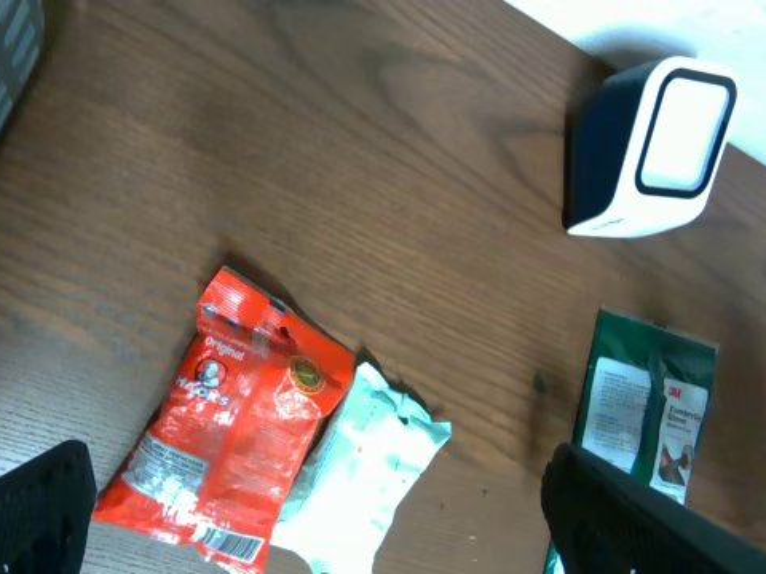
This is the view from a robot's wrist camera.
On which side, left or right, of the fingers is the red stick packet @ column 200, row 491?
left
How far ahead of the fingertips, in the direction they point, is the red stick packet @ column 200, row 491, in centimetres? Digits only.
14.4
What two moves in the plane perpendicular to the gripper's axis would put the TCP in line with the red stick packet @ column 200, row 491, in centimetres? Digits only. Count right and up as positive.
(-6.5, -16.4)
